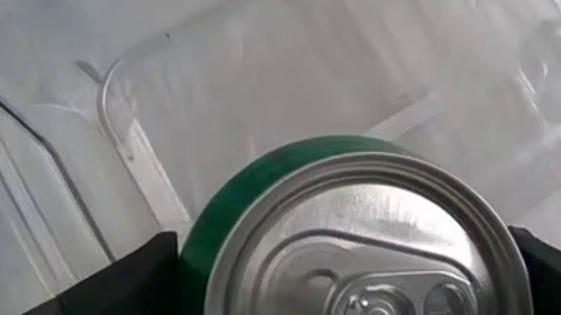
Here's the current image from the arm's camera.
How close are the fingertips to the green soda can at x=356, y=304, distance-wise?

Approximately 3.3 cm

